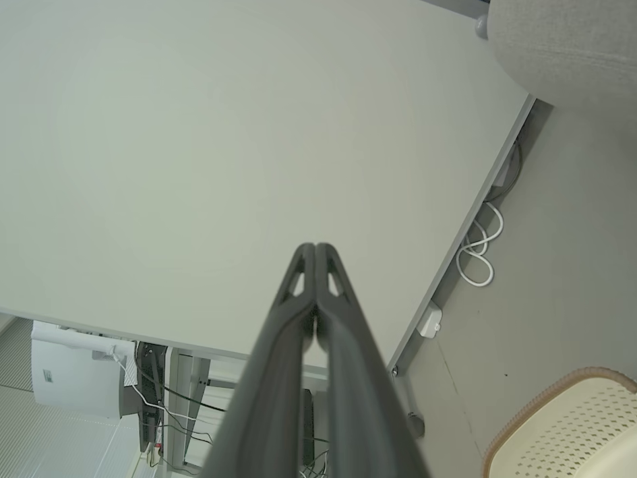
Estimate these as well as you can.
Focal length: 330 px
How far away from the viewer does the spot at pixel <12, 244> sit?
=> About 80.0 centimeters.
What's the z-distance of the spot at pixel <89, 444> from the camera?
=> It's 244.4 centimeters away.
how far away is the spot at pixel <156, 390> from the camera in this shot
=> Depth: 125.9 centimeters.
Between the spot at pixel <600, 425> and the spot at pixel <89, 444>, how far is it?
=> Around 320.8 centimeters, point to point.
